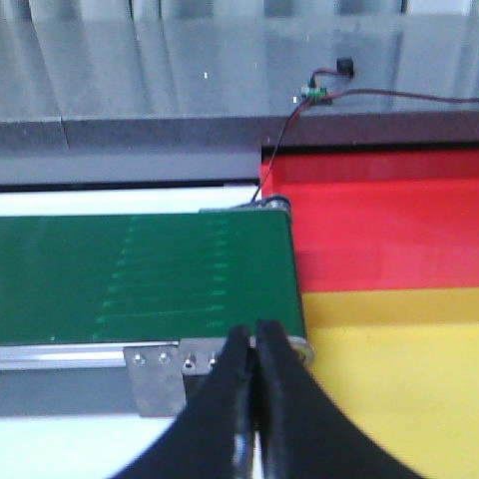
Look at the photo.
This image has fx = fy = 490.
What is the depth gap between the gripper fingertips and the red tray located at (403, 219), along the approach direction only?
The red tray located at (403, 219) is 39.9 cm ahead.
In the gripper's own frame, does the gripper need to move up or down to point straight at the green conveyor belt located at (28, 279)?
To aim directly at the green conveyor belt located at (28, 279), the end effector must shift, in its own frame, down.
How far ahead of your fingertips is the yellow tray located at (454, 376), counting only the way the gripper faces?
Around 19.7 cm to go.
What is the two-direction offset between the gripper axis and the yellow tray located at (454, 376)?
The alignment correction needed for the yellow tray located at (454, 376) in the gripper's own frame is 14.1 cm right and 15.3 cm down.
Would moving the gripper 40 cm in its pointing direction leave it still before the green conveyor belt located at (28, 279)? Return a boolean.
false
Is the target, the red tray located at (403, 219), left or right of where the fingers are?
It's right for the red tray located at (403, 219).
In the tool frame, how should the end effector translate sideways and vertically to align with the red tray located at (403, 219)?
The sideways and vertical offset from the gripper's axis to the red tray located at (403, 219) is 15.8 cm right and 10.4 cm down.
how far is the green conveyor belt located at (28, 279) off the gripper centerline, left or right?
My estimate is 16.2 cm left.
